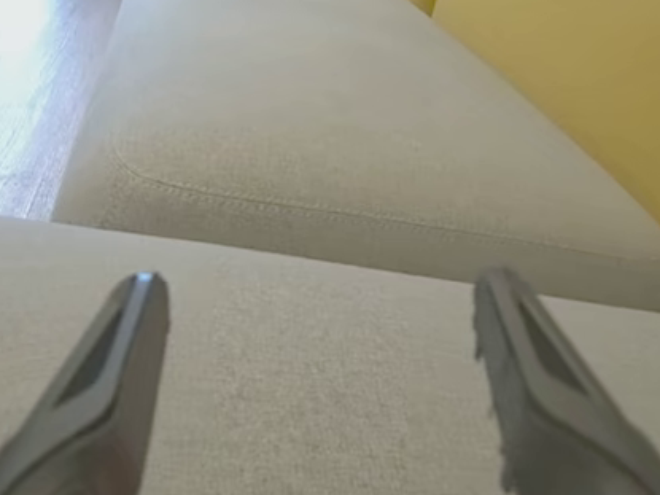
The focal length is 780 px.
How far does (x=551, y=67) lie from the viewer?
1.104 meters

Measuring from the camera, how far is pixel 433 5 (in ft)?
5.521

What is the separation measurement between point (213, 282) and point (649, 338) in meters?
0.256

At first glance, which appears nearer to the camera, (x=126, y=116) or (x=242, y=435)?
(x=242, y=435)

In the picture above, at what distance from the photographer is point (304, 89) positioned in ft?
2.493

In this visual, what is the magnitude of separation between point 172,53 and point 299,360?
540 mm

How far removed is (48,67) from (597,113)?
4.046 feet

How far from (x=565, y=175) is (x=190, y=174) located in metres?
0.380

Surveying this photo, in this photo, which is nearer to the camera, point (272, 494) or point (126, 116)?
point (272, 494)

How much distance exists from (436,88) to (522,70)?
1.138ft

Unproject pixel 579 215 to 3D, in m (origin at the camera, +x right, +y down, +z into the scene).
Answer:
(0.224, -0.029, 0.702)

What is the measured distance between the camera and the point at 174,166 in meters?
0.601

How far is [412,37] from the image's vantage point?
114.0 cm

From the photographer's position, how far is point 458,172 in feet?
2.259

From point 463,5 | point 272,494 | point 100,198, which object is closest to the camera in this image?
point 272,494

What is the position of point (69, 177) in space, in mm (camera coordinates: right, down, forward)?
(-216, -58, 640)

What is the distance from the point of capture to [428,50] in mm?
1087

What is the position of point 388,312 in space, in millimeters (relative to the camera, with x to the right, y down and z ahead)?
(31, 34, 414)

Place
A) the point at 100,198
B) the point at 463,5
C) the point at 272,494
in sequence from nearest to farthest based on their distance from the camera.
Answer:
the point at 272,494, the point at 100,198, the point at 463,5

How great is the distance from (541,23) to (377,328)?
35.34 inches

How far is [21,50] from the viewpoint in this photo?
1758 mm

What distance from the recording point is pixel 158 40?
847mm
